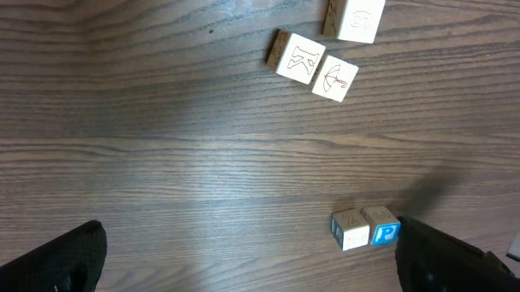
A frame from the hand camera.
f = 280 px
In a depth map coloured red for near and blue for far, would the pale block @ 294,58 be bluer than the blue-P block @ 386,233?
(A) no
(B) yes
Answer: A
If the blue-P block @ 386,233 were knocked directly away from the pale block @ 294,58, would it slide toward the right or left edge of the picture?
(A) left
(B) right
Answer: B
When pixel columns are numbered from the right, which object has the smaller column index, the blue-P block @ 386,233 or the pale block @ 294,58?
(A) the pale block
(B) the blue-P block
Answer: B
